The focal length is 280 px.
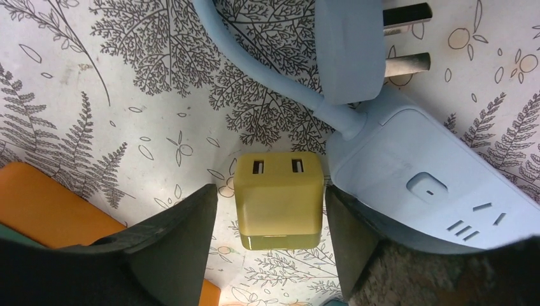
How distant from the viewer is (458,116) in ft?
0.417

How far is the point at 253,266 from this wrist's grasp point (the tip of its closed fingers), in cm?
7.4

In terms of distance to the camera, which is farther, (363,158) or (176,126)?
(176,126)

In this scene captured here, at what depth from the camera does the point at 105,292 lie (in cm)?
5.5

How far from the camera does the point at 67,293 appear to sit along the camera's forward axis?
0.046 metres

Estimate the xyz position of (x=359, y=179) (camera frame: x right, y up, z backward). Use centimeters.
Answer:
(3.5, -0.9, -11.2)

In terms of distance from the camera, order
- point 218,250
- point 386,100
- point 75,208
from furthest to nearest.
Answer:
1. point 218,250
2. point 75,208
3. point 386,100

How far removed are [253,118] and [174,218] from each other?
0.057m

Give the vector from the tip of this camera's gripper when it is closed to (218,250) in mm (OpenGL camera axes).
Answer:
(-35, -45, -34)

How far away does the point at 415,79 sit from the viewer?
117 mm

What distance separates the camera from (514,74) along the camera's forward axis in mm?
116

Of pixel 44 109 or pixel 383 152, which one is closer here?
pixel 383 152

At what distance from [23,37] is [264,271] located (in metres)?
0.182

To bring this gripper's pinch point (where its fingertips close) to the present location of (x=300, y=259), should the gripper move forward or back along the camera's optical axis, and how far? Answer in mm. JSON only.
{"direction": "forward", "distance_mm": 38}

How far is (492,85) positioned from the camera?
0.119 m

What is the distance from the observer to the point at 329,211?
136 millimetres

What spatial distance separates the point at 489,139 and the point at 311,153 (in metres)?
0.088

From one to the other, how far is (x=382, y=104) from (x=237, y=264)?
0.476ft

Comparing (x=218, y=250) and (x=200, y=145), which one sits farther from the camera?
(x=218, y=250)

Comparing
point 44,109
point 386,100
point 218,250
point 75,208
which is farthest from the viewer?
point 218,250

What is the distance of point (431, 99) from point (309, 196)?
70 millimetres

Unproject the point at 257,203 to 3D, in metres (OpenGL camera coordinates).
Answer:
(-0.007, -0.021, -0.121)

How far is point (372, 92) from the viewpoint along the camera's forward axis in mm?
86

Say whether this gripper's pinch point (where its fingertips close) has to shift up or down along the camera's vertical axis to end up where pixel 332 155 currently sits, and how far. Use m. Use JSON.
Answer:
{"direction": "up", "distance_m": 0.019}

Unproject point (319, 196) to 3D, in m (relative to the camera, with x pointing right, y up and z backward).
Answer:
(0.020, -0.017, -0.120)

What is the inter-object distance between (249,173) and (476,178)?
0.094 m

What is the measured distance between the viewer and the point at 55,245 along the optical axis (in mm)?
136
